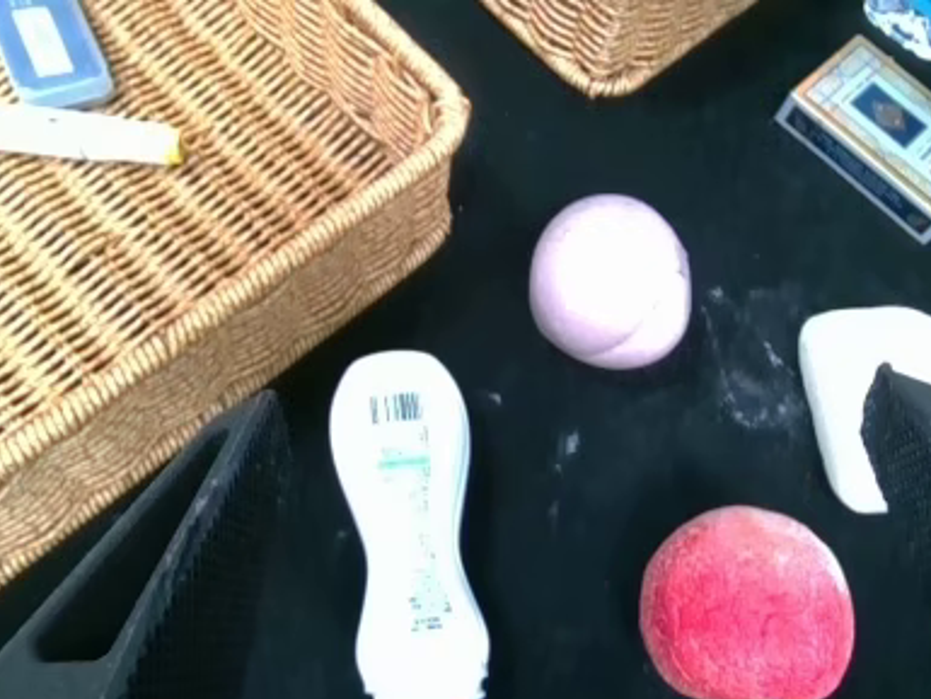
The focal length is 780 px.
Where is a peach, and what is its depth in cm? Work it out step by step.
Position in the image: (746, 608)
Edges: (639, 608), (852, 608)
Apparent size = 852 − 639 = 213 px
Actual size ≈ 6.6 cm
Distance = focal length × actual size ÷ apparent size = 780 × 6.6 ÷ 213 = 24.2 cm
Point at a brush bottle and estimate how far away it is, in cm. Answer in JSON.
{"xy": [412, 557], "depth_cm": 25.2}
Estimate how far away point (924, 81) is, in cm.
41.4
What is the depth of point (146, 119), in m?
0.325
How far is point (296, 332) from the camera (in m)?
0.289
